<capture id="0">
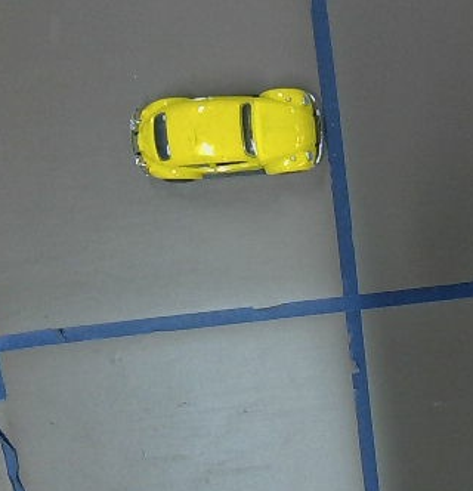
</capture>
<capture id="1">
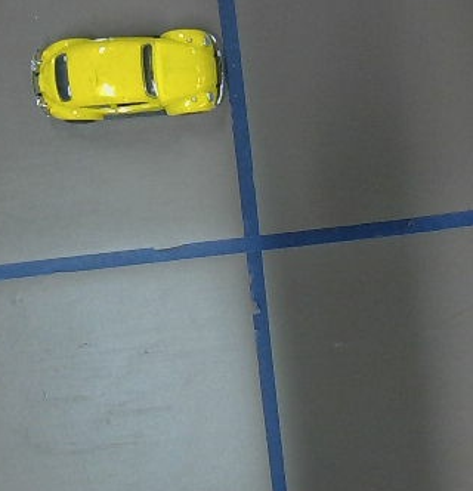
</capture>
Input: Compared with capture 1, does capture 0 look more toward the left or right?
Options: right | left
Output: left
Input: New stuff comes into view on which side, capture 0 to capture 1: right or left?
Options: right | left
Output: right
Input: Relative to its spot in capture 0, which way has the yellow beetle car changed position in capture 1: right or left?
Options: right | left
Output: left
